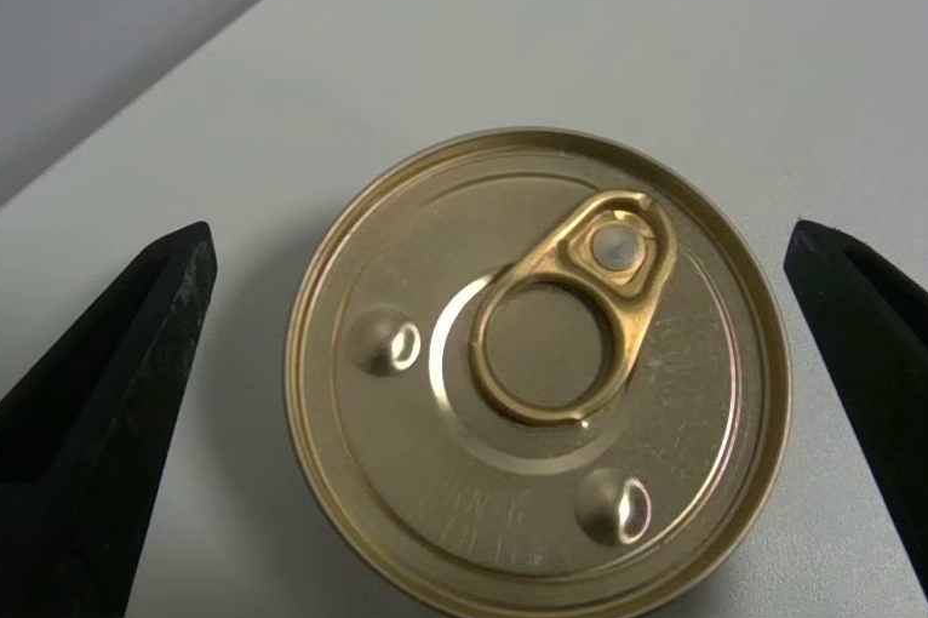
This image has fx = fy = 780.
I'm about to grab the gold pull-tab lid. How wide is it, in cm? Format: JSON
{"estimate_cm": 2.2}

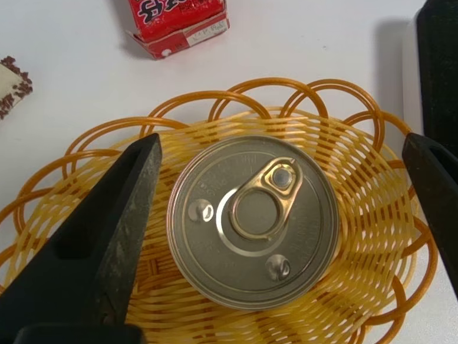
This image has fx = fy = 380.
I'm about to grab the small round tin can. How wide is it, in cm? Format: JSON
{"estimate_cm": 6.6}

